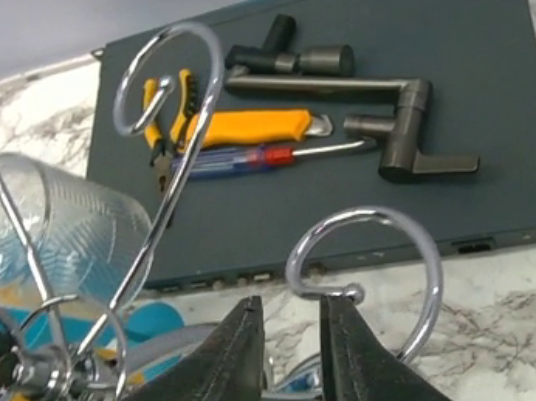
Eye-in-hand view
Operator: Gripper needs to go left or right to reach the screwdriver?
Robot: Left
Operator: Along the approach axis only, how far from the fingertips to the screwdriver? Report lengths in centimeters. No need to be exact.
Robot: 31 cm
